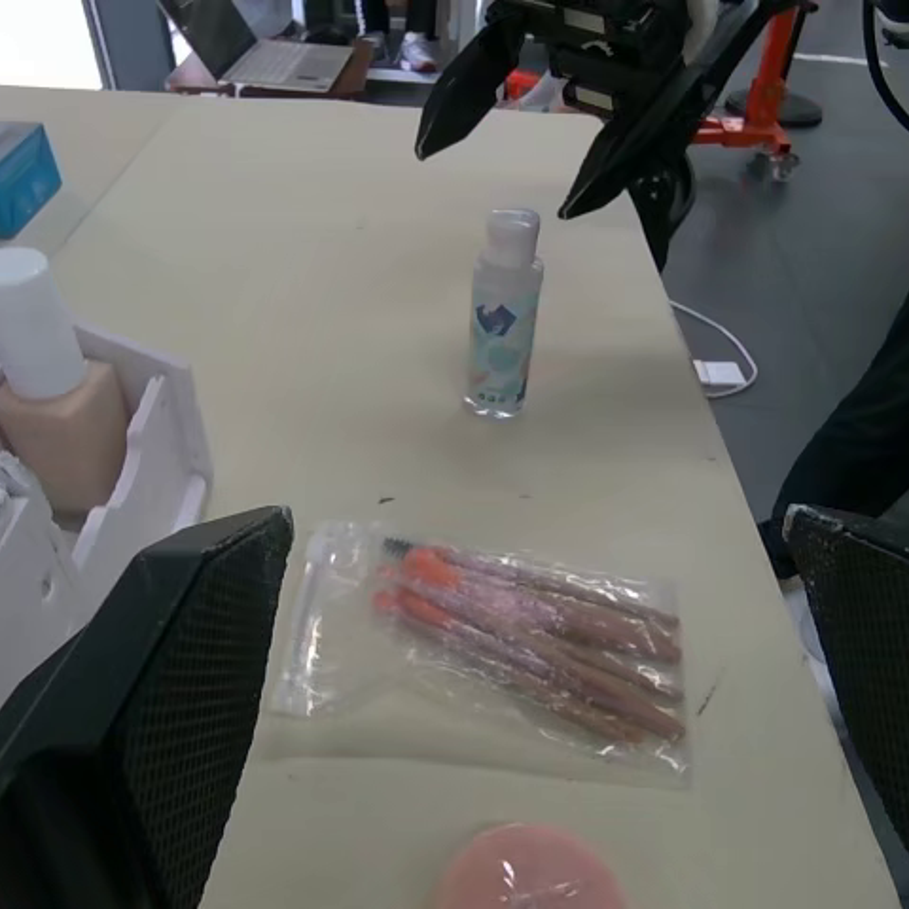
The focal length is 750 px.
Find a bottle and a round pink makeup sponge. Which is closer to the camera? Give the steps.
Bottle: pixel (508, 273), depth ≈ 32.1 cm
Round pink makeup sponge: pixel (517, 866), depth ≈ 21.6 cm
Comparison: 21.6 < 32.1
Closer: round pink makeup sponge
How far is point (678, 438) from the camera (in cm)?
36.7
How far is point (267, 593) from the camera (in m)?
0.090
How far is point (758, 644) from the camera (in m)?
0.279
